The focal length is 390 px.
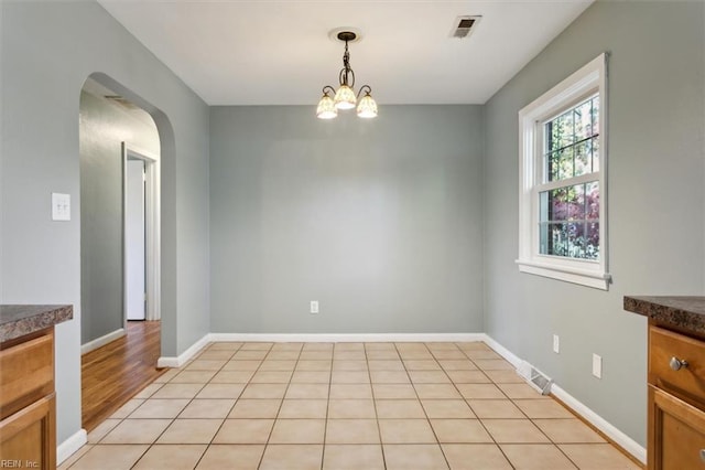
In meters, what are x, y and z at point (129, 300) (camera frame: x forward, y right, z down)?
(5.02, -2.89, 0.85)

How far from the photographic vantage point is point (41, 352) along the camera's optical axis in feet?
3.51

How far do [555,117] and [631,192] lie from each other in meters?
1.09

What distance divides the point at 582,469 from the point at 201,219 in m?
3.51

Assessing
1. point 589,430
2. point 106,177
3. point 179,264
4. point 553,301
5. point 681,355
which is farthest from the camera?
point 106,177

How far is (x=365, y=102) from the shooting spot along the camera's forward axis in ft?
8.07

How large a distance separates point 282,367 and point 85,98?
2998 millimetres

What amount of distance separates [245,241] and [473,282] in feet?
7.91

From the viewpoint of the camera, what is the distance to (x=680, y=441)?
3.32ft

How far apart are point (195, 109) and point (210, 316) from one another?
206 centimetres

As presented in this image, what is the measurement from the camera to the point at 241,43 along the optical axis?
2.68 m

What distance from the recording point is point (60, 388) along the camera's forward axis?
6.32 feet

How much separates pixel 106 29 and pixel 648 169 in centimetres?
302

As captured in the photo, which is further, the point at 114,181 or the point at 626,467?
the point at 114,181

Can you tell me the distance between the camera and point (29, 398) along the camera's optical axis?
103 centimetres

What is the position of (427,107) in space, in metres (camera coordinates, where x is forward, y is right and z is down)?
(4.02, 0.78, -1.32)

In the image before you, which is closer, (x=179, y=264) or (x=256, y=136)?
(x=179, y=264)

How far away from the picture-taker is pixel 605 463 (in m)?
1.89

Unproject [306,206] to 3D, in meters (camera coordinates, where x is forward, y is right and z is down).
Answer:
(4.01, -0.47, -0.29)

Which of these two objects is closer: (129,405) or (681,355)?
(681,355)

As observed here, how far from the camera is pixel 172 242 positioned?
326 cm

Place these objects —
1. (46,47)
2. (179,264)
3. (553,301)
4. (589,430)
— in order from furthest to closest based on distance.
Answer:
(179,264)
(553,301)
(589,430)
(46,47)

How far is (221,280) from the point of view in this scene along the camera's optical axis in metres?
4.02
